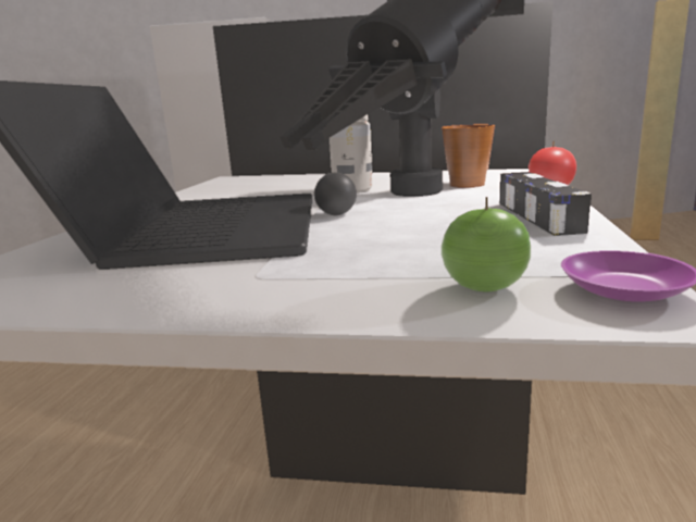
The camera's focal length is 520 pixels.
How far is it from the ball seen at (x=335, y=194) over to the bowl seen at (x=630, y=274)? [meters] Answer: About 0.363 meters, straight-line.
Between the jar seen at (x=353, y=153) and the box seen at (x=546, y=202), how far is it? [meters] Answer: About 0.357 meters.
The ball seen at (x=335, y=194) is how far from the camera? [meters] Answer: Close to 0.654 meters.
